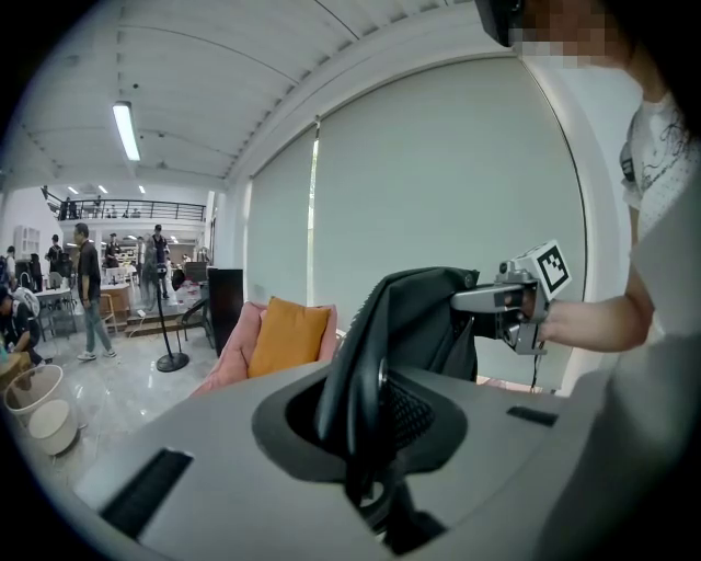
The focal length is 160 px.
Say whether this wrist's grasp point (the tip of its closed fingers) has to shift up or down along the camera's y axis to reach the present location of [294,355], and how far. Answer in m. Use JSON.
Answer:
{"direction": "down", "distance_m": 0.340}

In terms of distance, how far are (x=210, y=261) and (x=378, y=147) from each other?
7.042 m

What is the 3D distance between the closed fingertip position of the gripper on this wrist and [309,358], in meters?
0.806

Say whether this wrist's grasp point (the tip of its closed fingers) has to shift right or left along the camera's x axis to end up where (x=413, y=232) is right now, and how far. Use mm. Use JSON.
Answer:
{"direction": "right", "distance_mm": 331}

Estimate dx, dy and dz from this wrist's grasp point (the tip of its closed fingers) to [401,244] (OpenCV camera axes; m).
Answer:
(0.274, -0.255, 0.798)

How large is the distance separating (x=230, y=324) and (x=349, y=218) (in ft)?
5.930

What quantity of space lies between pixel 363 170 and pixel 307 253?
811 millimetres

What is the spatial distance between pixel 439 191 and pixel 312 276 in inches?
44.09

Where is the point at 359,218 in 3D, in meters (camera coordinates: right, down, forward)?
(0.054, -0.415, 1.070)

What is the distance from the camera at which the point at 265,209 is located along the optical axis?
6.297 ft

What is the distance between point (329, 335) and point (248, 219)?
8.148 feet

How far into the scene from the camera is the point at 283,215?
1648 millimetres

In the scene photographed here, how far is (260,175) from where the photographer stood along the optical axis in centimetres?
207.6

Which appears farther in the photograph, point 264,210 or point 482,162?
point 264,210

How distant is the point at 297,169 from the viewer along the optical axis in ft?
4.837

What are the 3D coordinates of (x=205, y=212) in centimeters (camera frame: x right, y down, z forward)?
(-612.6, -286.4, 528.4)

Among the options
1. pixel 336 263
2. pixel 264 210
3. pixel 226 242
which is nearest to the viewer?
pixel 336 263

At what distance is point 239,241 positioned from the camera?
232.2cm

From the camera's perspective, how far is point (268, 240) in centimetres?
186.7

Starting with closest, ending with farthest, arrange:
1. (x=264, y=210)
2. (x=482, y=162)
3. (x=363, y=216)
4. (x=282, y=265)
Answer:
(x=482, y=162) < (x=363, y=216) < (x=282, y=265) < (x=264, y=210)

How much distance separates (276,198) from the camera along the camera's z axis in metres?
1.731

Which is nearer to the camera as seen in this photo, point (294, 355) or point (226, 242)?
point (294, 355)

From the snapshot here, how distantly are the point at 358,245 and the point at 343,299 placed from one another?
40.5cm

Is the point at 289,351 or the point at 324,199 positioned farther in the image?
the point at 324,199

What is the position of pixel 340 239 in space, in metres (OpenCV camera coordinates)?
(-0.086, -0.300, 1.188)

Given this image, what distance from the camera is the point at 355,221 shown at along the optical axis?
3.582 ft

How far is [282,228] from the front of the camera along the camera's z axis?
1664mm
